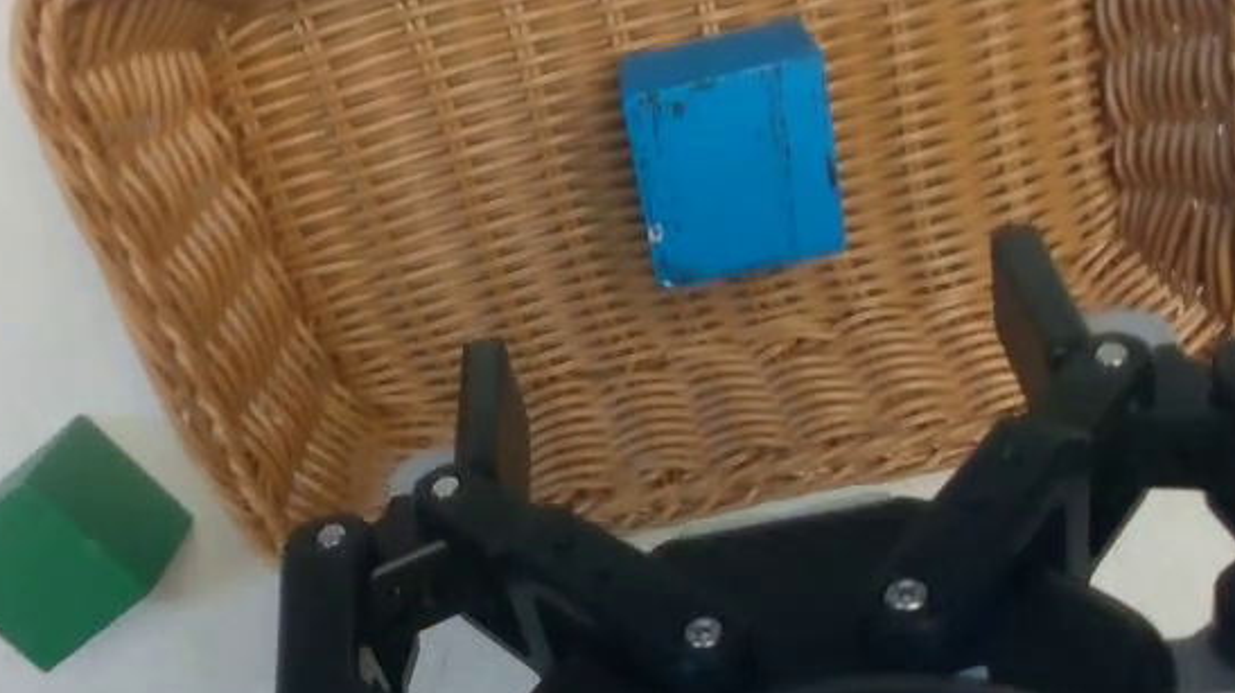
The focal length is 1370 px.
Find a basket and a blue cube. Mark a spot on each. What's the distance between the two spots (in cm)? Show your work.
Basket: pixel (174, 215), depth: about 37.4 cm
Blue cube: pixel (730, 152), depth: about 34.2 cm
Offset across the image: about 14.7 cm
Depth offset = 37.4 - 34.2 = 3.2 cm
Distance = sqrt(offset across the image^2 + depth offset^2) = sqrt(14.7^2 + 3.2^2) = 15.0 cm
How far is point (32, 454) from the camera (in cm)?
45.2
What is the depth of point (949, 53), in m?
0.382
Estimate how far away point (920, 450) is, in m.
0.383
